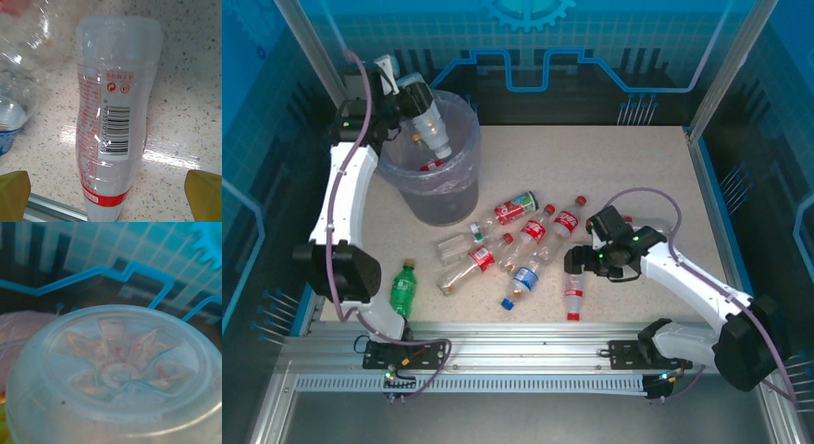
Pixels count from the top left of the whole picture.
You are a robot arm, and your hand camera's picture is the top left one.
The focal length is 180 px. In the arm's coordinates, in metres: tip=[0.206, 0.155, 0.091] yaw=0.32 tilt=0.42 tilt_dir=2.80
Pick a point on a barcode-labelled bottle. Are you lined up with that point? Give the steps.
Barcode-labelled bottle: at (110, 120)
Going straight down, the gripper lands at: (123, 153)
Error right in the picture ~ -0.007 m
Error up in the picture ~ 0.023 m
Picture right, in the arm's axes = (cos(yaw), sin(yaw)) = (cos(0.32), sin(0.32)) = (0.949, 0.315)
Picture up, in the arm's axes = (-sin(yaw), cos(yaw)) = (-0.315, 0.949)
Move = error right * picture right + error up * picture up = -0.007 * (0.949, 0.315) + 0.023 * (-0.315, 0.949) = (-0.014, 0.020) m
New position = tip + move = (0.206, 0.155) + (-0.014, 0.020) = (0.192, 0.175) m
Distance to move = sqrt((-0.014)**2 + 0.020**2) = 0.024 m
Lined up (within 0.02 m)? 0.024 >= 0.02, so no
